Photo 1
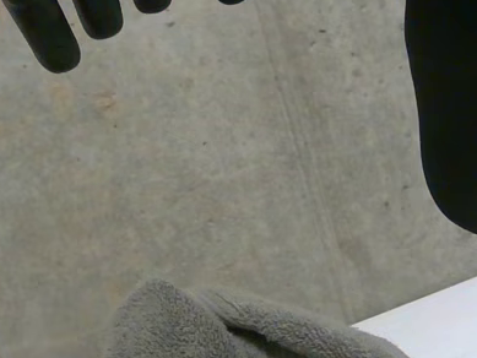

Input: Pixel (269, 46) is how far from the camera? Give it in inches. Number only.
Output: 26.8
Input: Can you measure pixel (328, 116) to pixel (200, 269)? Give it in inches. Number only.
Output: 11.3
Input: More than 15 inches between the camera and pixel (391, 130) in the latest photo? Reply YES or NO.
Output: YES
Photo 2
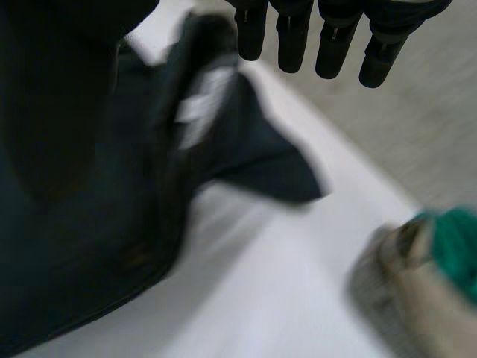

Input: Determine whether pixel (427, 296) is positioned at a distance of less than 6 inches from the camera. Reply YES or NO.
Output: NO
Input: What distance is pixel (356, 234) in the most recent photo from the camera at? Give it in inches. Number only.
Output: 18.6
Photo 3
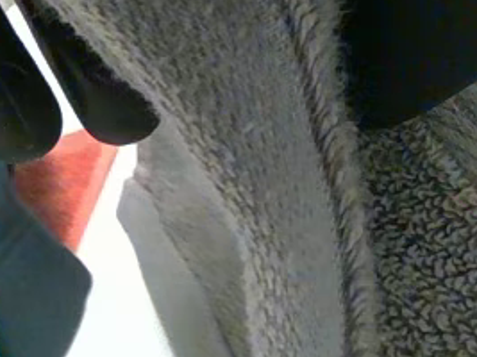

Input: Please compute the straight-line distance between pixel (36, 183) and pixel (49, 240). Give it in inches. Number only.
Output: 2.9
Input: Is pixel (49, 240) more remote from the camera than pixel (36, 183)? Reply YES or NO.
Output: NO
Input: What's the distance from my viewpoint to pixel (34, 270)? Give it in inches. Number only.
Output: 9.0
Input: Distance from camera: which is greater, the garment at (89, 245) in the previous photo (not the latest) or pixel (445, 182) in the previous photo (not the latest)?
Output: pixel (445, 182) in the previous photo (not the latest)
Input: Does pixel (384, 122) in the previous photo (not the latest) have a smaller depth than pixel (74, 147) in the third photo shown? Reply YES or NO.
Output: NO
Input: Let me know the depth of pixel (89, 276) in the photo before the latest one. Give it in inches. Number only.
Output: 8.7
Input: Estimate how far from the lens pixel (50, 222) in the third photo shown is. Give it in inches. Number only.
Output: 11.1
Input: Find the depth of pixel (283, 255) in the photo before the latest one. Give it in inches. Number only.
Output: 13.6
